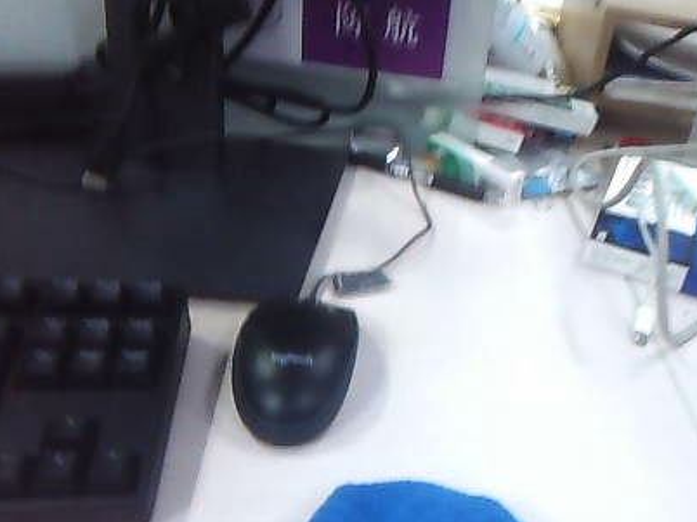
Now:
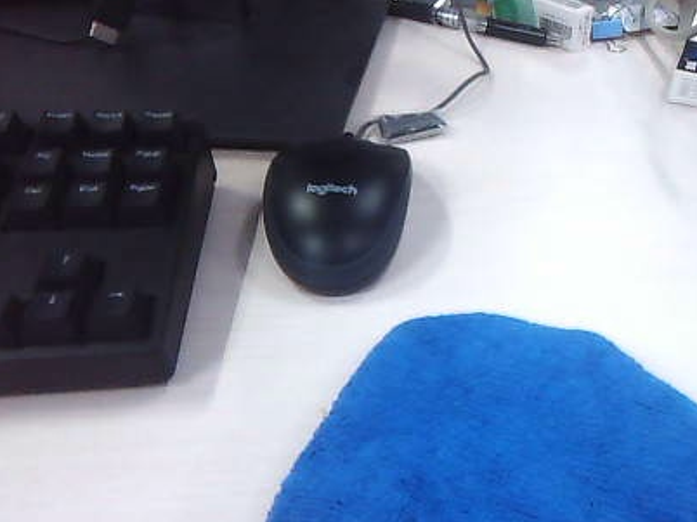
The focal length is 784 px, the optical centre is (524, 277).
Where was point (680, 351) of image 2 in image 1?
[568, 506]
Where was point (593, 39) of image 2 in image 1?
[524, 197]
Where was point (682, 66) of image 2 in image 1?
[594, 236]
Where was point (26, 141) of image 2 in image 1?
[33, 302]
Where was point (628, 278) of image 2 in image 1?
[532, 436]
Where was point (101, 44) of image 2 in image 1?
[92, 191]
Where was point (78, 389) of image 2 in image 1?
out of view
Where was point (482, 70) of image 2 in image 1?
[426, 227]
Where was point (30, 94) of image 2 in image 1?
[27, 240]
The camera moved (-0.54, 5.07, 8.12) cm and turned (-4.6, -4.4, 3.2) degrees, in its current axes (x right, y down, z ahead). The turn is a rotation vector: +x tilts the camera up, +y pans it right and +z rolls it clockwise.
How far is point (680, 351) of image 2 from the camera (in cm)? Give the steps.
Match in image 1: (568, 506)
Lens distortion: small
Without the rotation = (568, 506) rotated by (4.6, 4.4, -3.2) degrees = (638, 436)
Parallax in y = 436 - 351 = 85 px
Pixels from centre = 436 - 277 = 159 px
Depth = (focal length · move down - pixels from centre · move ahead) / parallax = (784 · 5.07 - 159 · 8.12) / 85 = (3974.88 - 1291.08) / 85 = 2683.8 / 85 = 31.6 cm
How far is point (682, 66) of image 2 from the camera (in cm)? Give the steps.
Match in image 1: (594, 236)
Lens distortion: small
Without the rotation = (594, 236) rotated by (4.6, 4.4, -3.2) degrees = (652, 166)
Parallax in y = 166 - 66 = 100 px
Pixels from centre = 166 - 277 = -111 px
Depth = (focal length · move down - pixels from centre · move ahead) / parallax = (784 · 5.07 - (-111) · 8.12) / 100 = (3974.88 - (-901.32)) / 100 = 4876.2 / 100 = 48.8 cm
